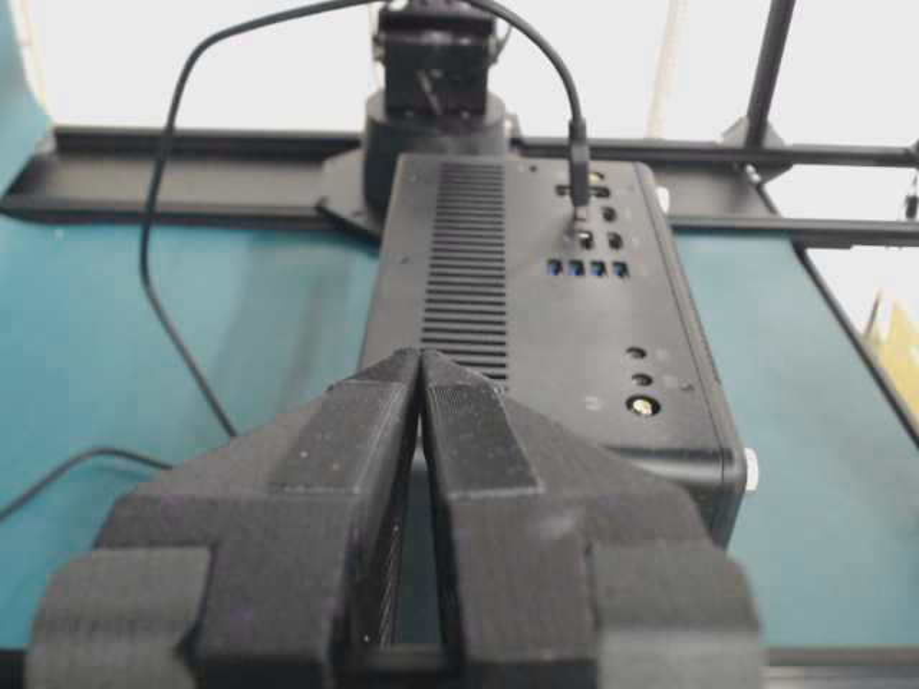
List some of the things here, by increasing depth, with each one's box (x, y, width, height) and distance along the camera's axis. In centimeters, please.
black cable: [139, 0, 451, 438], 36.2 cm
black cable: [0, 446, 172, 76], 51.5 cm

